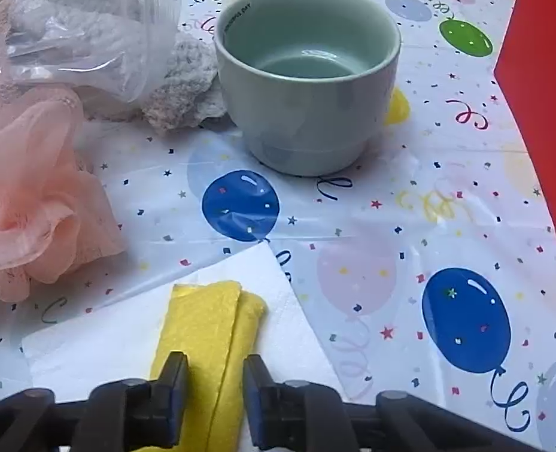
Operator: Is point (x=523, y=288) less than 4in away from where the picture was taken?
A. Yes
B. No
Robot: B
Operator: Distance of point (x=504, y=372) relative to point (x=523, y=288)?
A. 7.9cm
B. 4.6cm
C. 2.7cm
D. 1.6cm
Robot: B
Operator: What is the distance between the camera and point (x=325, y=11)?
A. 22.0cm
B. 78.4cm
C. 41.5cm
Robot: A
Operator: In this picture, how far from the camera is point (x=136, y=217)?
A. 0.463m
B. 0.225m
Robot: B
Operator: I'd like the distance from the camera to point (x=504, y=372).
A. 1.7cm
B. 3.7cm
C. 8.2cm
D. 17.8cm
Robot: D
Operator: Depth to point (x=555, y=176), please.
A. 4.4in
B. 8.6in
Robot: B
